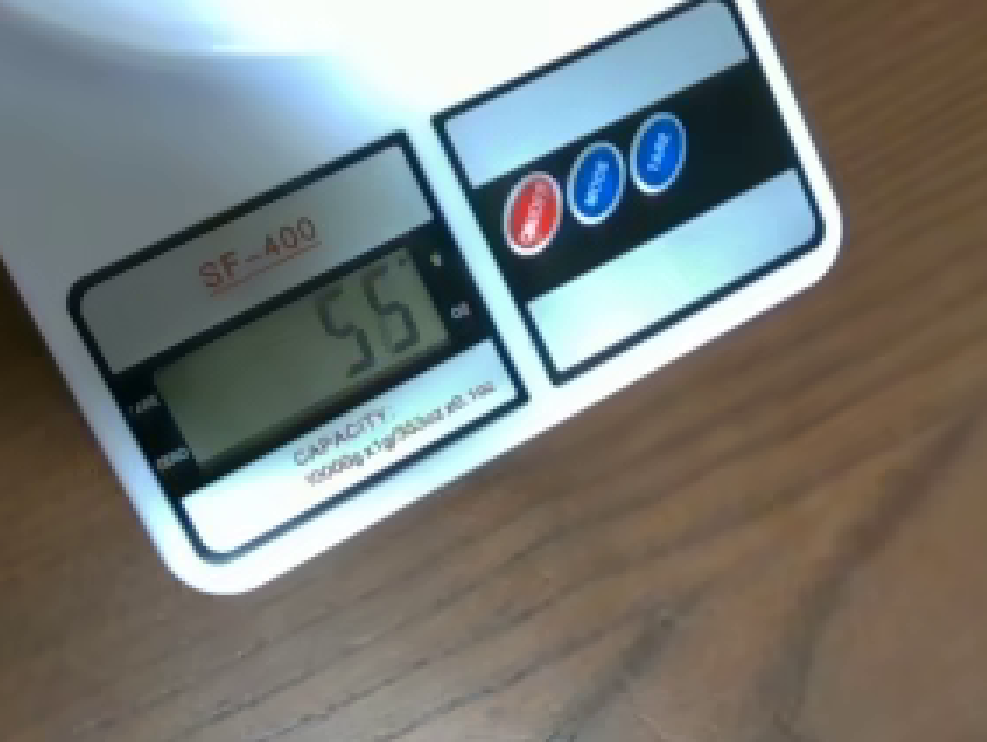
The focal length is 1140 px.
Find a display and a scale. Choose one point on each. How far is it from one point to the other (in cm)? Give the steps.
Display: at (302, 358), depth ≈ 20.4 cm
Scale: at (386, 166), depth ≈ 20.7 cm
Offset in the image plane ≈ 3.8 cm
Depth offset = 20.7 - 20.4 = 0.3 cm
Distance = √(offset in the image plane² + depth offset²) = √(3.8² + 0.3²) = 3.8 cm
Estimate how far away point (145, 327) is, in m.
0.196
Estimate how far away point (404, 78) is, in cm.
20.7
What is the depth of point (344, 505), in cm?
20.8
